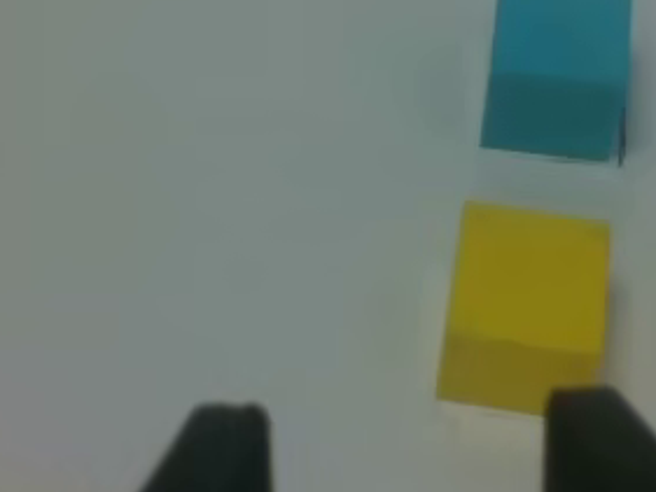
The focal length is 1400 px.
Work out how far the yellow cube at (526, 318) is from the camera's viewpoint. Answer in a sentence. The range from the camera to the yellow cube at (526, 318) is 36.1 centimetres.
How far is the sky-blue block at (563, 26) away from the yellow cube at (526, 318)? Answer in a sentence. A string stretched from the sky-blue block at (563, 26) to the yellow cube at (526, 318) would measure 10.0 centimetres.
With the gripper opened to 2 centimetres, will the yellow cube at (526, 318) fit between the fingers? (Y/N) N
